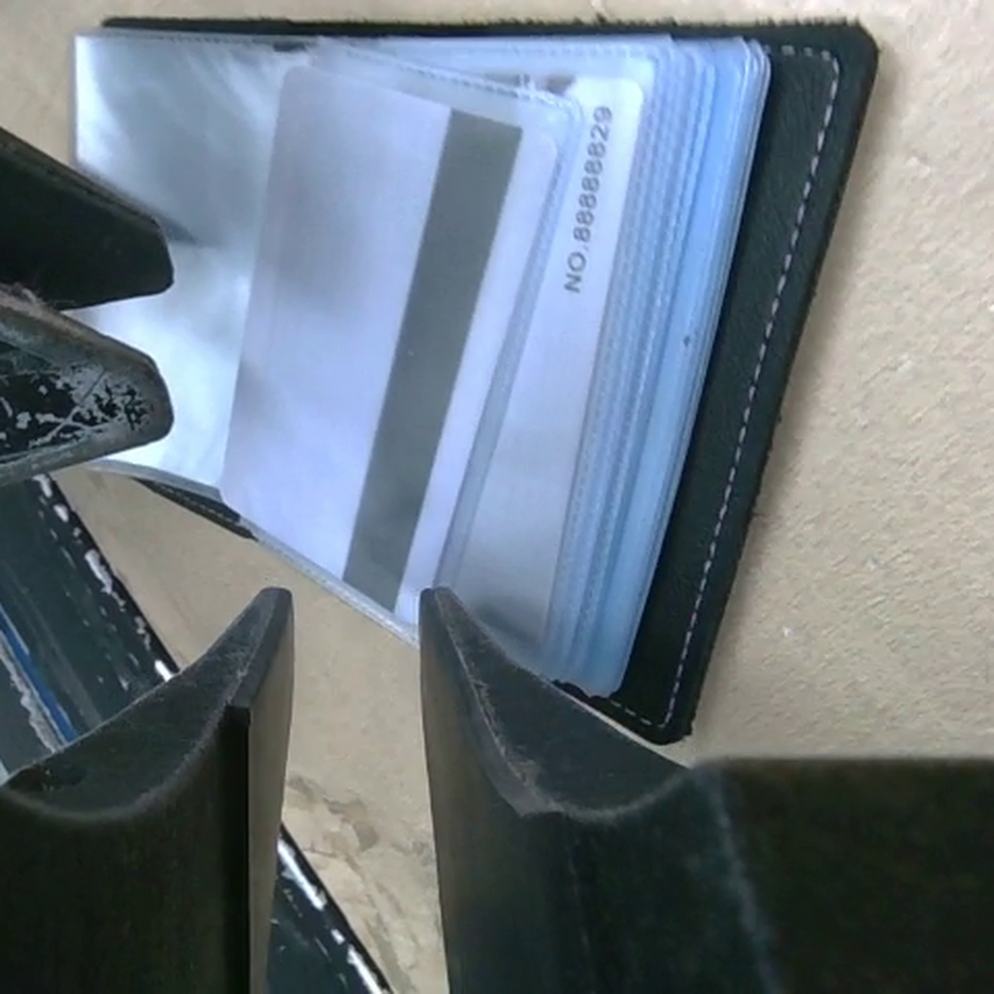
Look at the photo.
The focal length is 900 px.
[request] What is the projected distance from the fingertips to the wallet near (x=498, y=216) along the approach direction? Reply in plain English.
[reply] The wallet near (x=498, y=216) is 0.041 m ahead.
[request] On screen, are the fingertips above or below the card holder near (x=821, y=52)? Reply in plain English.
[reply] In the picture, the fingertips are below the card holder near (x=821, y=52).
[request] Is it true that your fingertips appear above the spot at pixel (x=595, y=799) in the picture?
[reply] Yes.
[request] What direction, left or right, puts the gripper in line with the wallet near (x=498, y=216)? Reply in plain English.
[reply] It's right for the wallet near (x=498, y=216).
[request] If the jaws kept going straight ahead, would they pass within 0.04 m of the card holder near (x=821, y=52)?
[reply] No.
